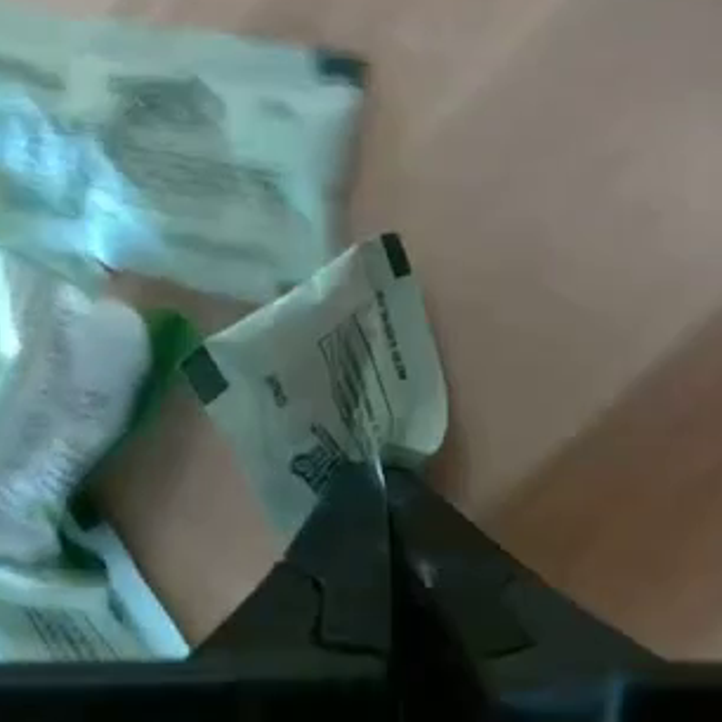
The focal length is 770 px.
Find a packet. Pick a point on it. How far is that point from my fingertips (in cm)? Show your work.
Where the fingertips would meet: at (387, 511), depth ≈ 11.0 cm
Packet: at (319, 385), depth ≈ 10.8 cm
Forward = object depth − fingertip depth = 10.8 − 11.0 = -0.2 cm
Right of the fingertips ≈ -1.0 cm
Down from the fingertips ≈ -1.8 cm
Distance = √(forward² + right² + down²) = √((-0.2)² + (-1.0)² + (-1.8)²) = 2.1 cm
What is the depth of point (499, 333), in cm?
10.7
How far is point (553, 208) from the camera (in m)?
0.104
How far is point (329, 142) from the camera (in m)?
0.105
